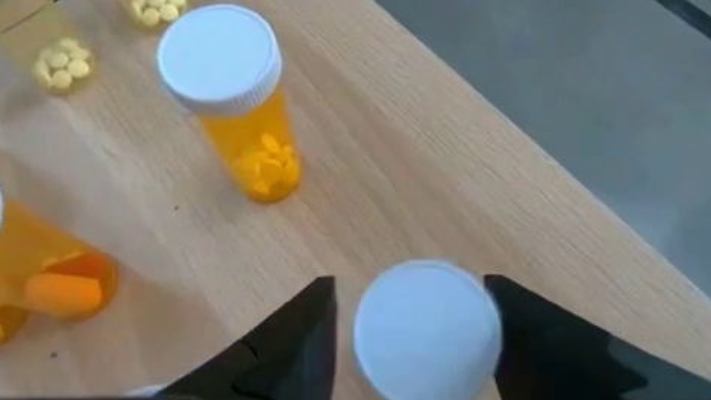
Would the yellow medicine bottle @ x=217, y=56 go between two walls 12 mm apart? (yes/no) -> no
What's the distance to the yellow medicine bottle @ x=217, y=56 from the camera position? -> 109 mm from the camera.
